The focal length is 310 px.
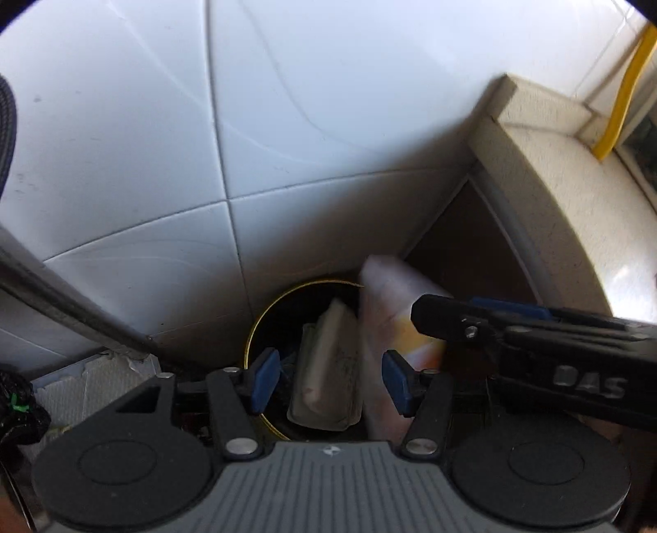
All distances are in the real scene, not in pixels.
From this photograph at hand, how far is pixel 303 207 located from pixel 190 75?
15.1 cm

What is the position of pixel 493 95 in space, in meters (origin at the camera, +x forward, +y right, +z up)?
(0.180, 0.128, 0.145)

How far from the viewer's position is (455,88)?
0.169m

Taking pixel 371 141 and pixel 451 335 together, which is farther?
pixel 371 141

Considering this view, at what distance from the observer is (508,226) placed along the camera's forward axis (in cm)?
23.0

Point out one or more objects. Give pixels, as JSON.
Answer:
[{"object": "black bag", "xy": [17, 406]}, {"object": "pale carton", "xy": [329, 369]}, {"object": "yellow hose", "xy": [624, 90]}, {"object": "grey metal rail", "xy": [62, 299]}]

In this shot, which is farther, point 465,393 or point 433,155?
point 433,155

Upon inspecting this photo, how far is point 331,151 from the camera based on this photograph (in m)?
0.200

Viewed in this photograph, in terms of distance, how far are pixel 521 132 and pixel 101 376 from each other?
0.548m

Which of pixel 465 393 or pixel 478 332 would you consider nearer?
pixel 465 393

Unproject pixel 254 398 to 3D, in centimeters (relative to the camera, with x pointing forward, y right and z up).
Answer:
(9.3, -2.5, -3.9)

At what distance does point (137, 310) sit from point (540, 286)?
1.313 feet

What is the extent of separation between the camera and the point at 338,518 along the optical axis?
0.040m

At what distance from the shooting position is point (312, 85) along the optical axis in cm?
14.4

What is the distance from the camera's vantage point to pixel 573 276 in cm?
16.3

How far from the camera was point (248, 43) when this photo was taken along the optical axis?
0.107 metres

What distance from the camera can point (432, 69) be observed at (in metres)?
0.151

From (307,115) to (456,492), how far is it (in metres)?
0.188
